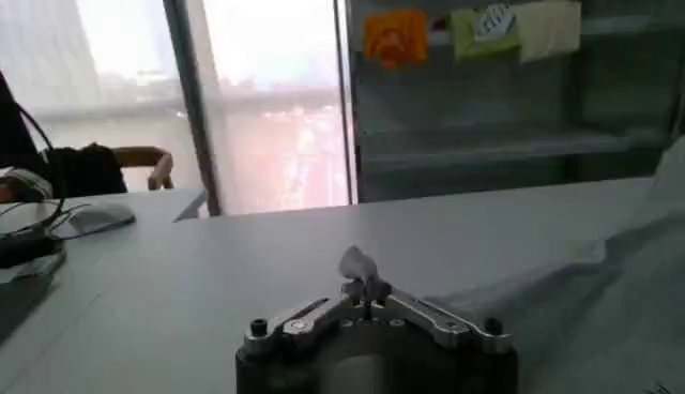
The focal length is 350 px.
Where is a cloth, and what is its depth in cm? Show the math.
Location: (396, 38)
Edges: (364, 39), (426, 39)
Size in the image = 426 - 364 = 62 px
Actual size: about 17.8 cm
Depth = focal length * actual size / size in the image = 350 * 17.8 / 62 = 100.5 cm
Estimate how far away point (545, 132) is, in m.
1.30
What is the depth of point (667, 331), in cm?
28.2
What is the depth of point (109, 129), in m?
1.67
